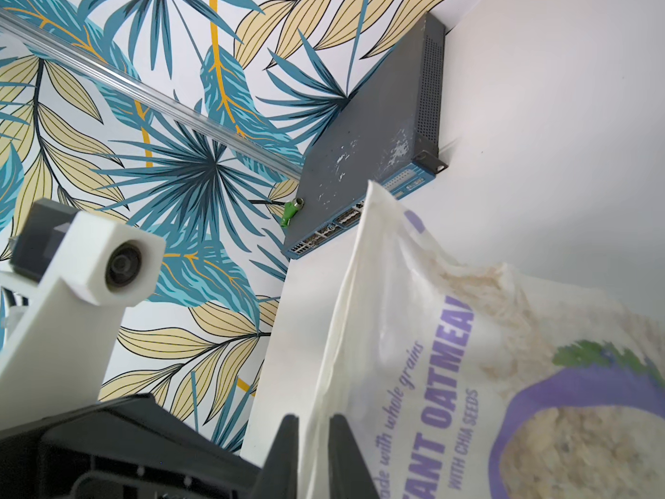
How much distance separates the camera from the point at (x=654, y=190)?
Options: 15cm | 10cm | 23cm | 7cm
23cm
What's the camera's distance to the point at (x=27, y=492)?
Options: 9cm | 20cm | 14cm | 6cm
9cm
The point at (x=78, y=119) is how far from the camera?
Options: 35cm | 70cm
70cm
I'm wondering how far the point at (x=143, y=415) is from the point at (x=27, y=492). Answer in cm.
4cm.
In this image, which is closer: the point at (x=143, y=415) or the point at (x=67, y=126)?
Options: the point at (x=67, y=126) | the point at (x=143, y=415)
the point at (x=143, y=415)
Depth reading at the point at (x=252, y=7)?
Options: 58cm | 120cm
58cm
